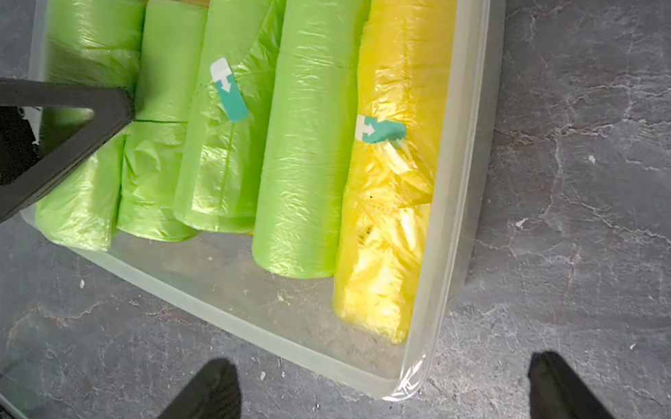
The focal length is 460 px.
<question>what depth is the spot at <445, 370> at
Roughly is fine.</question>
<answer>28 centimetres.</answer>
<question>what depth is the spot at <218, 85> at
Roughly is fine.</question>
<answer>23 centimetres.</answer>
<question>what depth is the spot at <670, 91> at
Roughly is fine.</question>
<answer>20 centimetres.</answer>
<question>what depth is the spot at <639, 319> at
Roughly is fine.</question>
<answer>22 centimetres.</answer>
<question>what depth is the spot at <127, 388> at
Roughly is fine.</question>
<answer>45 centimetres.</answer>
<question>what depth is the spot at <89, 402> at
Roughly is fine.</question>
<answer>48 centimetres.</answer>
